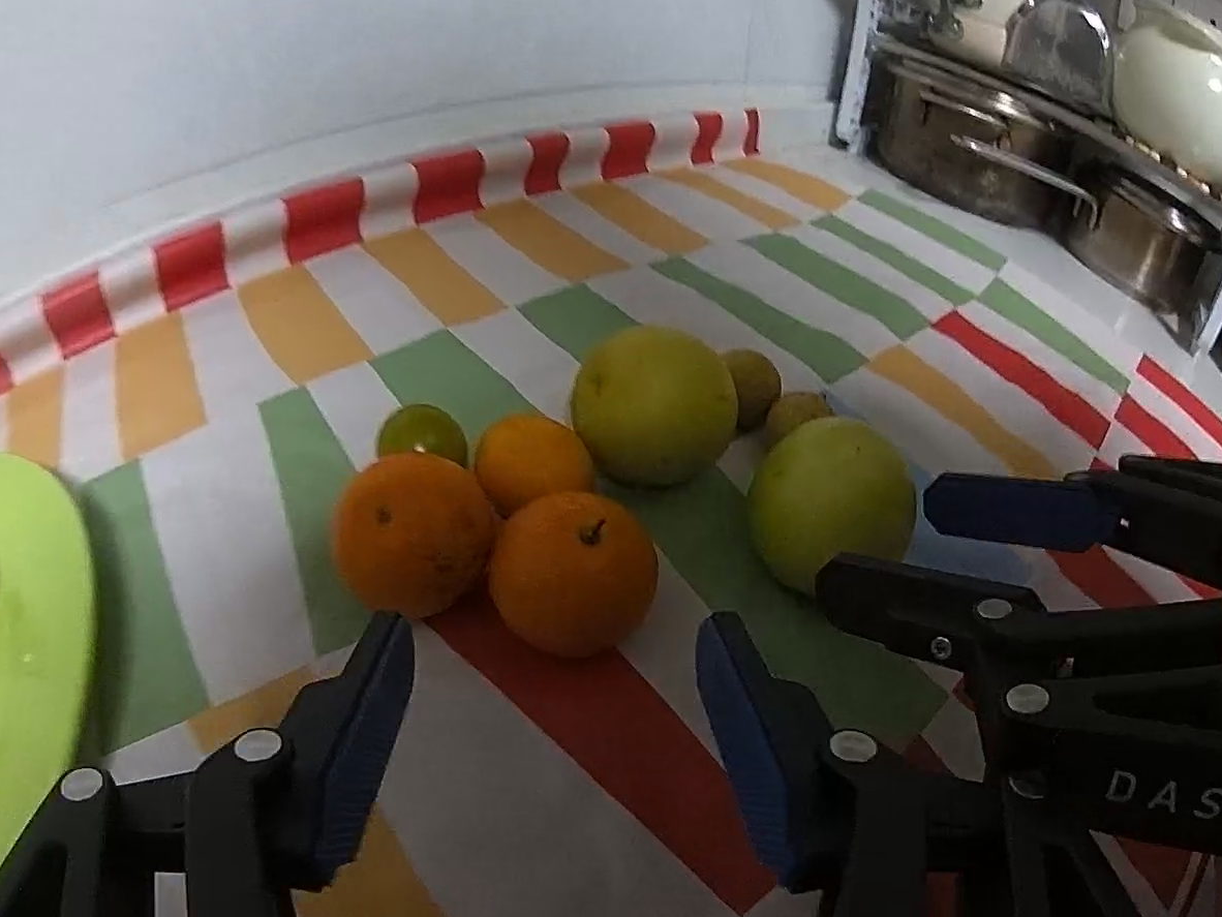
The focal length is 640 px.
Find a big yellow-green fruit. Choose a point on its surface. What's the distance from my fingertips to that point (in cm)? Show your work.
Where the fingertips would meet: pixel (552, 629), depth ≈ 13.1 cm
Big yellow-green fruit: pixel (655, 406), depth ≈ 17.2 cm
Forward = object depth - fingertip depth = 17.2 - 13.1 = 4.1 cm
Right of the fingertips ≈ 2.8 cm
Down from the fingertips ≈ -5.0 cm
Straight-line distance = √(forward² + right² + down²) = √(4.1² + 2.8² + (-5.0)²) = 7.0 cm
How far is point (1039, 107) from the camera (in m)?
0.337
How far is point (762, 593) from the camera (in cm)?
16.9
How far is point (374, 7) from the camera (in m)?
0.262
